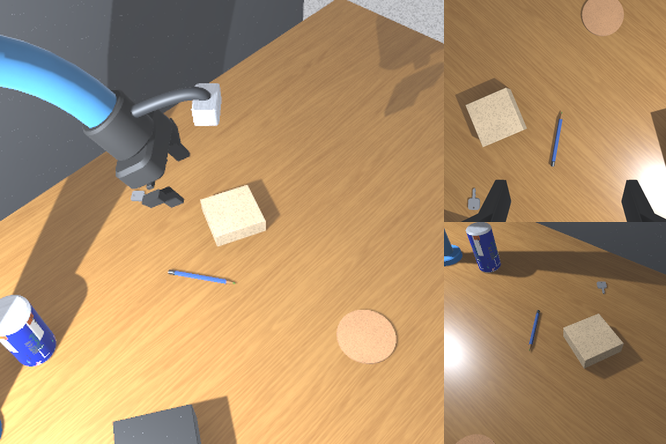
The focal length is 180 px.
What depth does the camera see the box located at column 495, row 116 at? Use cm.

38 centimetres.

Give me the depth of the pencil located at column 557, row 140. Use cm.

39 centimetres.

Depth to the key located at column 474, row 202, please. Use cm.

41 centimetres.

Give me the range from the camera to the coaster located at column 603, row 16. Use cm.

39 centimetres.

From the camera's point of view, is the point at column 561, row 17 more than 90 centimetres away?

No.

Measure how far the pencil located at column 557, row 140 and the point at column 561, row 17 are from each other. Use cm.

27 centimetres.

